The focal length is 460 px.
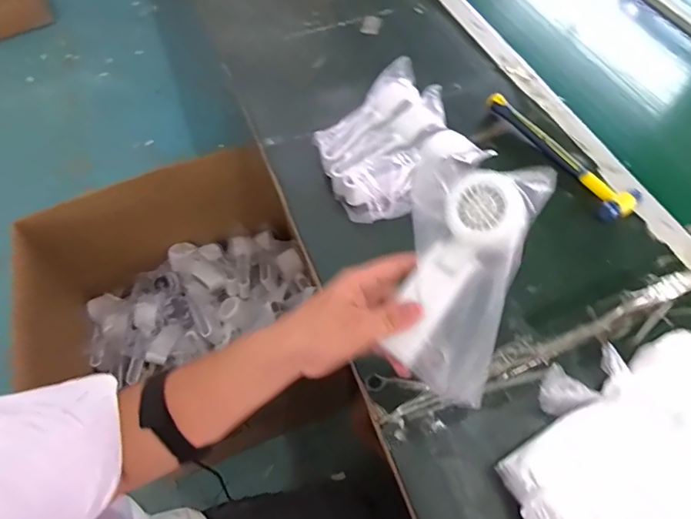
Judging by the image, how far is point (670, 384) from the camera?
0.41 m

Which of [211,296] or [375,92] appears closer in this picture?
[375,92]

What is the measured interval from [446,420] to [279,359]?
196 mm

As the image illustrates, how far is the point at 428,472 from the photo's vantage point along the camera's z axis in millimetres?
443

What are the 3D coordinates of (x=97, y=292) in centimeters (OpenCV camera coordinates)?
(-54.5, 7.4, 100.3)

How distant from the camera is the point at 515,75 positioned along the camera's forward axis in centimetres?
71.7

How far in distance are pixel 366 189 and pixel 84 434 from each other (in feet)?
1.25

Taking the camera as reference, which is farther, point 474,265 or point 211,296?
point 211,296

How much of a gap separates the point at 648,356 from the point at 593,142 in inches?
12.85

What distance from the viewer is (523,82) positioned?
0.71 metres

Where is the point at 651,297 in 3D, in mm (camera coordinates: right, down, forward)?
(342, 43, 510)

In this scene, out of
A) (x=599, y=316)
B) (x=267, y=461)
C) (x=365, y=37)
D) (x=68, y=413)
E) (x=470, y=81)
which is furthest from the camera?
(x=267, y=461)

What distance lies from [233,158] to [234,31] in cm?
33.9

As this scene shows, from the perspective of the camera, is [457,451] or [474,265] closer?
[474,265]

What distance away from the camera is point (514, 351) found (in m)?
0.49

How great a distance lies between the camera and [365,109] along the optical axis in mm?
617

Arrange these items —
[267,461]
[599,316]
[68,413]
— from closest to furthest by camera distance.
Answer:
[68,413] → [599,316] → [267,461]

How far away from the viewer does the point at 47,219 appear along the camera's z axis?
0.82m

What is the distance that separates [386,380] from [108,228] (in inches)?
26.96

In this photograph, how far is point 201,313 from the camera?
94.8 cm

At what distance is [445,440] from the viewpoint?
0.45m

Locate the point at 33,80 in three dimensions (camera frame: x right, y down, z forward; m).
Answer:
(-1.381, -0.792, 2.020)

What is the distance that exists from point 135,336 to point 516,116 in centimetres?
80.9
